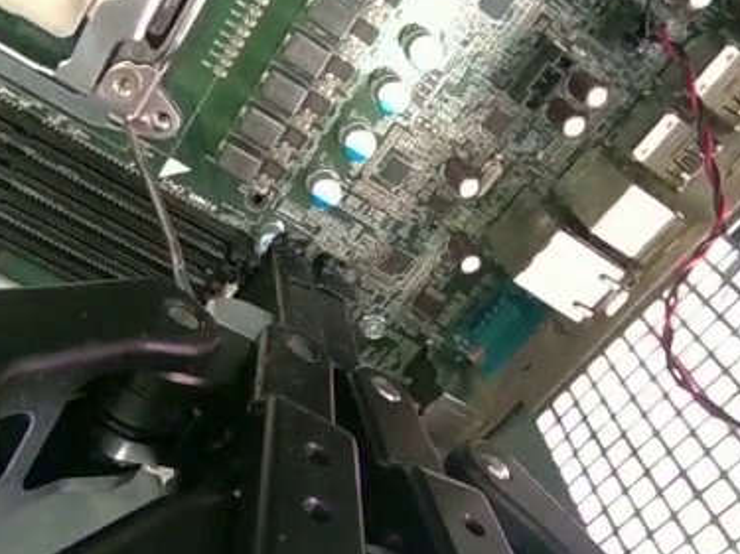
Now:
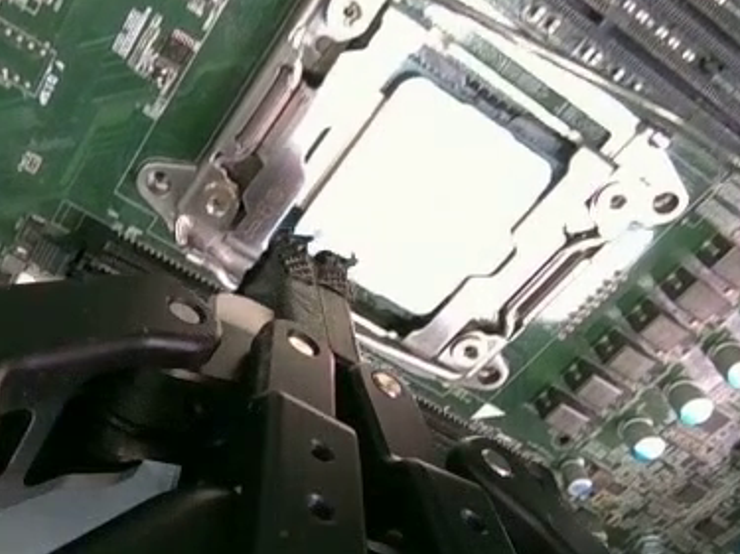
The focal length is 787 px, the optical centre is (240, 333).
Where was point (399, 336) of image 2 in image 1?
[52, 68]
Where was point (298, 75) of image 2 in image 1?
out of view
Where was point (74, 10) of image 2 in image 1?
out of view
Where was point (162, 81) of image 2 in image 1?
out of view
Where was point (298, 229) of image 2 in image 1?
out of view
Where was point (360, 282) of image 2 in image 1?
out of view
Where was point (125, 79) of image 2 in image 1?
out of view
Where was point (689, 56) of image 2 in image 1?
out of view
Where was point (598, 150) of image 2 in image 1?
out of view
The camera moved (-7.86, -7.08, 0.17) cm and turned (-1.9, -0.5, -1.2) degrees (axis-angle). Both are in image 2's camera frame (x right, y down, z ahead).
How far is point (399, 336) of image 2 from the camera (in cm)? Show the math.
Match in image 1: (52, 68)
Lens distortion: small
Corrected for the turn = (52, 68) rotated by (1.9, 0.5, 1.2) degrees = (63, 35)
Parallax in x = 63 - 399 = -336 px
Pixels from centre = 63 - 240 = -177 px
Depth = (focal length * move right - pixels from centre * move ahead) / parallax = (787 * (-7.86) - (-177) * 0.17) / (-336) = (-6185.82 - (-30.09)) / (-336) = -6155.73 / (-336) = 18.3 cm
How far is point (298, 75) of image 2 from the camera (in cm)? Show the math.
Match in image 1: out of view, so can't triangulate
Depth ~ 15.0 cm
